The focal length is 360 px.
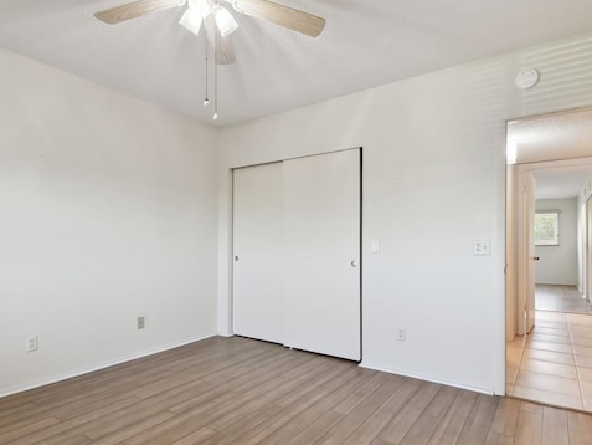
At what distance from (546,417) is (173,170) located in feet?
12.8

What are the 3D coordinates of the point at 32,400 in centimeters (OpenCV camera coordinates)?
(-191, 130, 256)

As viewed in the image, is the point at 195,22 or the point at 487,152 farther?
the point at 487,152

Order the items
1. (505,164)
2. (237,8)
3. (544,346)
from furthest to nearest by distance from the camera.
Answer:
1. (544,346)
2. (505,164)
3. (237,8)

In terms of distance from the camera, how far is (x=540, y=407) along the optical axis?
2405mm

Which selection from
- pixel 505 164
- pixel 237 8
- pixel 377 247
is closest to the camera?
pixel 237 8

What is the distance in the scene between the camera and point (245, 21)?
2.33m

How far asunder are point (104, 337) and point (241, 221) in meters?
1.89

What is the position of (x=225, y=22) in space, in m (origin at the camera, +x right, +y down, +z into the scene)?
(-0.37, -1.05, 1.95)

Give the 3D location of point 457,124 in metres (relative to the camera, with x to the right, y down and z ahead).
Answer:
(1.30, -0.78, 2.88)

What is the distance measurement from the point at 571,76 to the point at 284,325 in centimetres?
325

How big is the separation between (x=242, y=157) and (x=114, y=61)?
1.68 m

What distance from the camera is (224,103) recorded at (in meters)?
3.72

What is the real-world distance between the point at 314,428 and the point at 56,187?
275 cm

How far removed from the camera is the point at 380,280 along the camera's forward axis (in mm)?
3199

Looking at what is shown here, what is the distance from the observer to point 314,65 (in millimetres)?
2890

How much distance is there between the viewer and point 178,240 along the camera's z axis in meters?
3.96

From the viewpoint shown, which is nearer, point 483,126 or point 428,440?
point 428,440

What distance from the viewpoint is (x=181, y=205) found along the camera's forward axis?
4021 mm

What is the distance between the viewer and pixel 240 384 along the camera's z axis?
2839 mm

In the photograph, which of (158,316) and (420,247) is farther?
(158,316)

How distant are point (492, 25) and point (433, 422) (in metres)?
2.59

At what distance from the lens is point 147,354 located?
11.7ft
